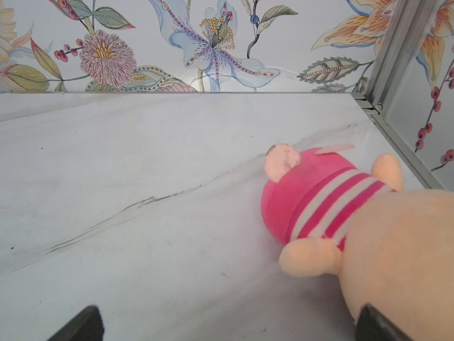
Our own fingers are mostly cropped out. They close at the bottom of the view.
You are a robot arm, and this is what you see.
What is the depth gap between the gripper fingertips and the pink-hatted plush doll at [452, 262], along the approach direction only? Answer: 0.026 m.
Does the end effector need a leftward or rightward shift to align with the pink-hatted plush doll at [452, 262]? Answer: Right.
